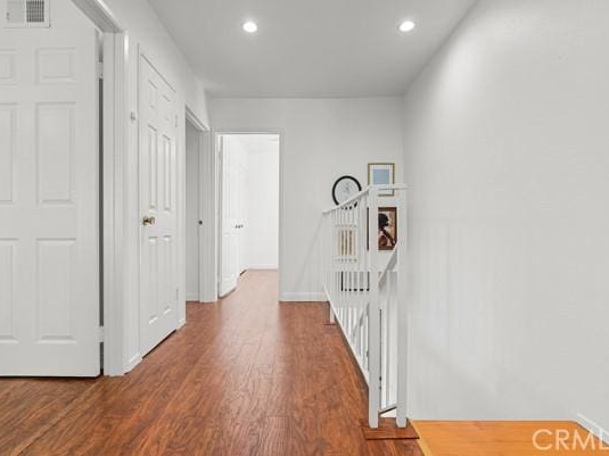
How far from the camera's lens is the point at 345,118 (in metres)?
5.29

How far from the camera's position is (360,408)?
2057 mm

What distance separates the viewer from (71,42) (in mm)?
2445

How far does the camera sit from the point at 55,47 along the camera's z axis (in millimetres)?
2438

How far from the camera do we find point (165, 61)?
338cm

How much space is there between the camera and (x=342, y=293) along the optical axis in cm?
332

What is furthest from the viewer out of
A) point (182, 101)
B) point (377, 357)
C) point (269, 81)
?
point (269, 81)

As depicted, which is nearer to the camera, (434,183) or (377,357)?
(377,357)

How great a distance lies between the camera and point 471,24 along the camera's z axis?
3242 mm

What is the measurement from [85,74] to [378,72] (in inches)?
115

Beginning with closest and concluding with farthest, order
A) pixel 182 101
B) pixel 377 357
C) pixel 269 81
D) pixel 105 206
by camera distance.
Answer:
pixel 377 357 → pixel 105 206 → pixel 182 101 → pixel 269 81

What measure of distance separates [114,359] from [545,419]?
233 cm

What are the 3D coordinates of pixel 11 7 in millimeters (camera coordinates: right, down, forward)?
(-1670, -1260, 2420)

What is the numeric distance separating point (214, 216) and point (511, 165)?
130 inches

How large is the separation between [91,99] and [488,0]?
2.62 metres

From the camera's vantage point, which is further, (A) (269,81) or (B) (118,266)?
(A) (269,81)

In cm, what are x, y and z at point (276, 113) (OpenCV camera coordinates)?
(-35, -138, 521)

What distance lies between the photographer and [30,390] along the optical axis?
7.34ft

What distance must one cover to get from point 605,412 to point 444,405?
1867 mm

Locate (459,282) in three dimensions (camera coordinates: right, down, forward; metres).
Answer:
(1.22, 0.43, 3.47)

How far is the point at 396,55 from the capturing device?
13.3 feet

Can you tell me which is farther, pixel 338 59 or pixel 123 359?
pixel 338 59

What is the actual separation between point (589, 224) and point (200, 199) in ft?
12.8
